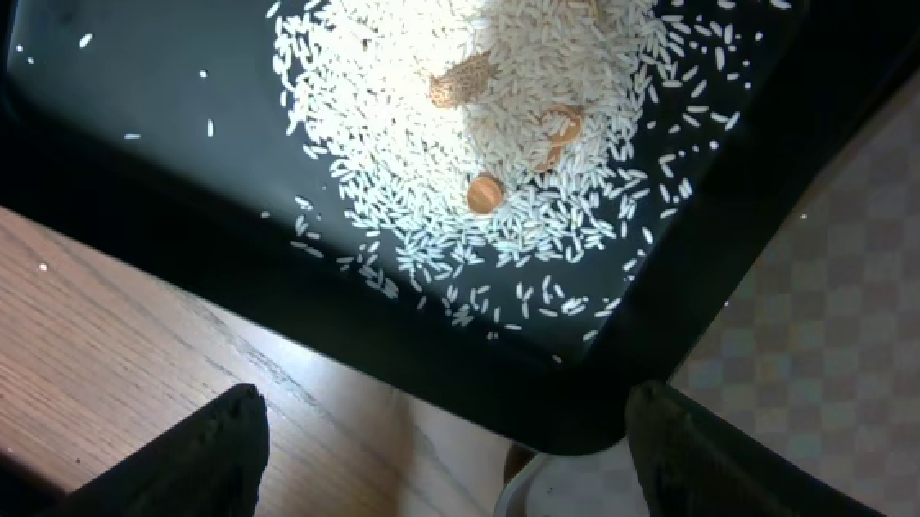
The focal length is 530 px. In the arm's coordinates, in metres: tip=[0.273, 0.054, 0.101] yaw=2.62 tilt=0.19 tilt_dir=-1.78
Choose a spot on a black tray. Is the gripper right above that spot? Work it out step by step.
Black tray: pixel (182, 231)
Going straight down, the gripper lands at: (458, 236)
Error right in the picture ≈ -0.102 m
Error up in the picture ≈ 0.003 m
Picture right, in the arm's axes = (cos(yaw), sin(yaw)) = (cos(2.62), sin(2.62)) = (-0.867, 0.498)
Picture up, in the arm's axes = (-sin(yaw), cos(yaw)) = (-0.498, -0.867)
Move = error right × picture right + error up × picture up = -0.102 × (-0.867, 0.498) + 0.003 × (-0.498, -0.867) = (0.087, -0.053) m
Goal = tip + move = (0.273, 0.054) + (0.087, -0.053) = (0.360, 0.001) m
Distance to move = √(0.087² + (-0.053)²) = 0.102 m
Lined up (within 0.02 m)? 0.102 ≥ 0.02, so no
